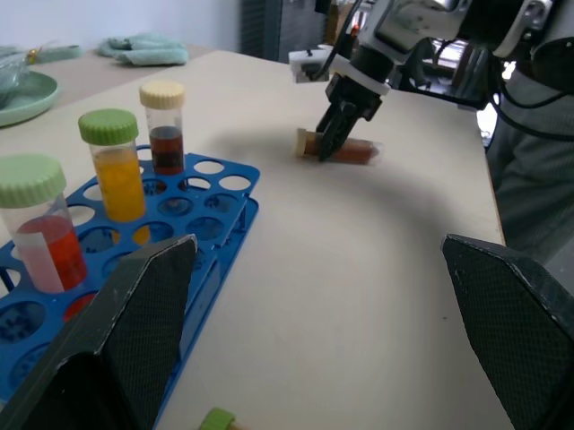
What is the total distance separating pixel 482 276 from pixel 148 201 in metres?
0.25

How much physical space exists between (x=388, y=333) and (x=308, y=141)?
0.866 feet

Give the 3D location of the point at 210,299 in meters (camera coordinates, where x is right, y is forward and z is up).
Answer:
(-0.054, 0.251, -0.060)

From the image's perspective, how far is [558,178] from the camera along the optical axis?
0.76m

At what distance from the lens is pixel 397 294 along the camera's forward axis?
0.938ft

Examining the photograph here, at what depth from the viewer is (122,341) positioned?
6.0 cm

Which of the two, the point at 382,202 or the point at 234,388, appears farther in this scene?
the point at 382,202

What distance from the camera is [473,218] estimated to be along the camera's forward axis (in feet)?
1.27

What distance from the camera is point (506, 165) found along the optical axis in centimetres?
84.2

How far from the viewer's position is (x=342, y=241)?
331 mm

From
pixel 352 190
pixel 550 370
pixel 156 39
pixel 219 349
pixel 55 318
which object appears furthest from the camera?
pixel 156 39

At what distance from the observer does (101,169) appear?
0.754 feet

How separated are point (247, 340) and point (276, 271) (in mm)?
69

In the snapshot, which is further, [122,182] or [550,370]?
[122,182]

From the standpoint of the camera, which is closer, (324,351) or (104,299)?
(104,299)

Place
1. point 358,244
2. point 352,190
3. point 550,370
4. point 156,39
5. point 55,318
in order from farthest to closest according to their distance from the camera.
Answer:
point 156,39 → point 352,190 → point 358,244 → point 55,318 → point 550,370

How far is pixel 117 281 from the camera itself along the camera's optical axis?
2.68 inches

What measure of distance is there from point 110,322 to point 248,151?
40.2 centimetres

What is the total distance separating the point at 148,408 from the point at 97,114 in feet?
0.69

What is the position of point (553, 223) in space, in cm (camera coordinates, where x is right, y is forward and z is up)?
(62.6, 81.7, -1.8)

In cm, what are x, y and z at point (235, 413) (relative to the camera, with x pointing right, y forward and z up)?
(-2.9, 19.9, -11.3)

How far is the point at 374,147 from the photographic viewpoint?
0.45m

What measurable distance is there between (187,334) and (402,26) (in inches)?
13.58
